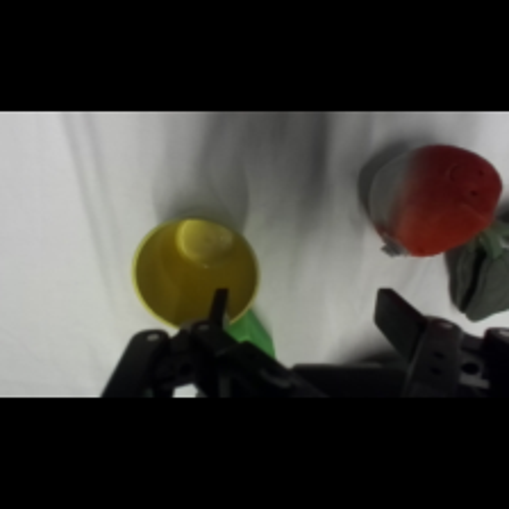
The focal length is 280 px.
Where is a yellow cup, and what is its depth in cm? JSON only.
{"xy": [178, 266], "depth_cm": 23.4}
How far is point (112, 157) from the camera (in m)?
0.22
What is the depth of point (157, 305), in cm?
18.7
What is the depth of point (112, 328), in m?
0.27
